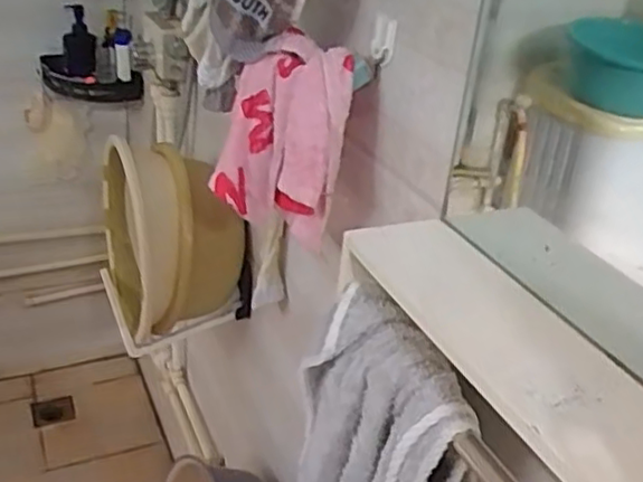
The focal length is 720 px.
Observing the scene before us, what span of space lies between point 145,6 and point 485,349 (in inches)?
41.24

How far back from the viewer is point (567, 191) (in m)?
2.124

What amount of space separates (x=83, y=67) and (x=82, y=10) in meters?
0.136

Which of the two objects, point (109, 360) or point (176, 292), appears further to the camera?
point (109, 360)

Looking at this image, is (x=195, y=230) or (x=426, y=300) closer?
(x=426, y=300)

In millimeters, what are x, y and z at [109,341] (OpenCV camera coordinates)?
(-617, 292, 2122)

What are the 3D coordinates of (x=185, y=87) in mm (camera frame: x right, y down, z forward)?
(-248, -279, 1312)

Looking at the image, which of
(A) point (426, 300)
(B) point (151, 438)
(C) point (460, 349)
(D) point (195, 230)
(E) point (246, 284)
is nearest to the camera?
(C) point (460, 349)

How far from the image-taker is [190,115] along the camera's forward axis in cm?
135.9

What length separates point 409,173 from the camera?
26.71 inches

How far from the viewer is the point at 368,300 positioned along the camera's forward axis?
0.599 m

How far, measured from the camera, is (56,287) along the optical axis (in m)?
1.995

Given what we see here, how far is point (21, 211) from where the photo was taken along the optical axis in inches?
73.10

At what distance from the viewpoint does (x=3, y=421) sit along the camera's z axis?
1.968 m

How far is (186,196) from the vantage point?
1065mm

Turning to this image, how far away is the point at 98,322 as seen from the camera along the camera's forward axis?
6.846 feet

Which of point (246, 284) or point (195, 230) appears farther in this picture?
point (246, 284)

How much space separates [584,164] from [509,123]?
2.255 ft

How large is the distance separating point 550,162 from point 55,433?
159.3 centimetres

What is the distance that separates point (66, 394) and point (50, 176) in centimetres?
70.7

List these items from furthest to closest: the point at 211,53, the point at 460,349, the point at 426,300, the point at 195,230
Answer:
the point at 195,230, the point at 211,53, the point at 426,300, the point at 460,349

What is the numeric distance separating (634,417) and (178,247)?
30.70 inches

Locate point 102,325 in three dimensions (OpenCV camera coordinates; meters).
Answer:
(-0.629, 0.243, 2.094)
